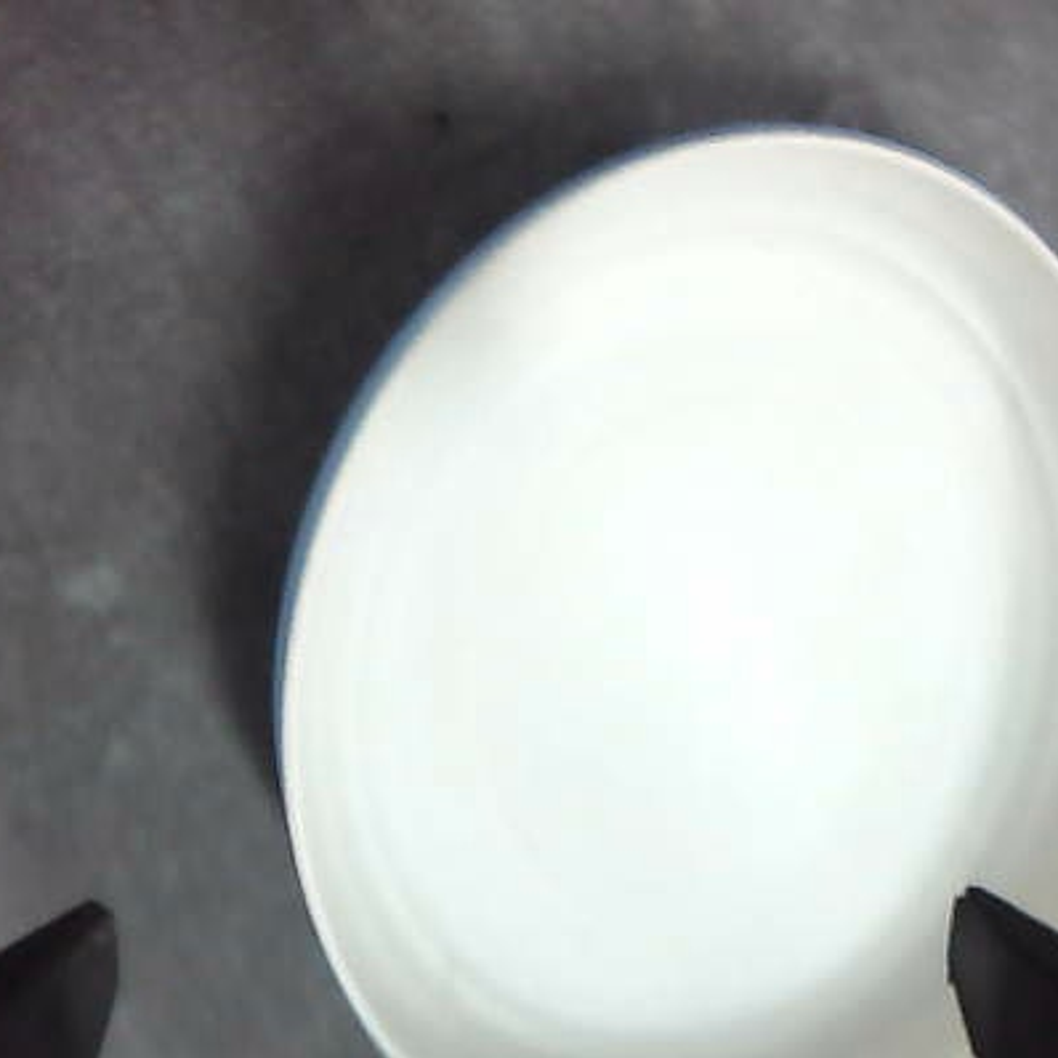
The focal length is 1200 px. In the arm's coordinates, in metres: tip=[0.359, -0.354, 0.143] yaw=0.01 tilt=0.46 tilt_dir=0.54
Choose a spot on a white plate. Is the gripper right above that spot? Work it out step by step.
White plate: at (727, 623)
Spot straight below the gripper: (332, 745)
Gap right in the image ~ 0.089 m
Gap up in the image ~ 0.014 m
Image right, in the arm's axes = (cos(yaw), sin(yaw)) = (cos(0.01), sin(0.01)) = (1.000, 0.010)
Image up, in the arm's axes = (-sin(yaw), cos(yaw)) = (-0.010, 1.000)
Move = gap right * image right + gap up * image up = 0.089 * (1.000, 0.010) + 0.014 * (-0.010, 1.000) = (0.089, 0.015) m
Target = tip + move = (0.359, -0.354) + (0.089, 0.015) = (0.448, -0.339) m
Distance to move = sqrt(0.089**2 + 0.015**2) = 0.090 m
Lined up (within 0.02 m)? 0.090 >= 0.02, so no
